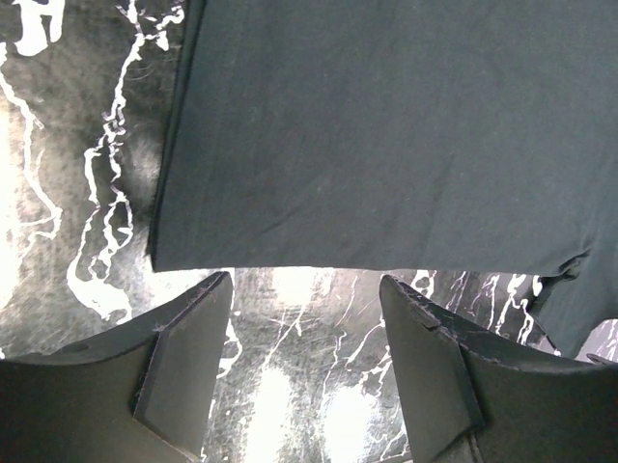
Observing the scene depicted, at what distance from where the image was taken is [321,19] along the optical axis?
0.185 m

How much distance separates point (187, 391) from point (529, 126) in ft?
1.000

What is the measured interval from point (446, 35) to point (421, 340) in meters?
0.201

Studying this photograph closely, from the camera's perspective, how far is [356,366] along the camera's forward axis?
11.29 inches

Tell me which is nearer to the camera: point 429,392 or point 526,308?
point 429,392

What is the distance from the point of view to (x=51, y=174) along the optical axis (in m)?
0.153

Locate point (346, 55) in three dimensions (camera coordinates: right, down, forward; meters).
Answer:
(0.019, -0.095, 0.197)

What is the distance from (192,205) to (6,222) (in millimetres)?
74

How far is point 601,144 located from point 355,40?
0.955 ft

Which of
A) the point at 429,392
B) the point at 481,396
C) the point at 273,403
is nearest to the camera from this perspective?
the point at 481,396

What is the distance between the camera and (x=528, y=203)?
318mm

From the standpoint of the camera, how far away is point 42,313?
16.9 cm

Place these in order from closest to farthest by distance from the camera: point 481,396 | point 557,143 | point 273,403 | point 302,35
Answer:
point 481,396 → point 302,35 → point 273,403 → point 557,143

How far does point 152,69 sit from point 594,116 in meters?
0.361

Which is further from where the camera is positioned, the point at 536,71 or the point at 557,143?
the point at 557,143

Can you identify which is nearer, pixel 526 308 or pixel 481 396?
pixel 481 396

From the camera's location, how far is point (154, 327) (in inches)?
3.38

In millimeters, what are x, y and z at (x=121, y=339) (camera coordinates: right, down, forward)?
(-40, 22, 79)

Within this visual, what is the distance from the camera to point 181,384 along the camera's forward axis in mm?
91

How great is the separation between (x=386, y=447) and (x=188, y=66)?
0.348m

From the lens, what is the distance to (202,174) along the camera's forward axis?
0.180 meters

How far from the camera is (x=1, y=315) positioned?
6.35 inches

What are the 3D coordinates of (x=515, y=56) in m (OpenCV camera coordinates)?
(0.141, -0.123, 0.257)
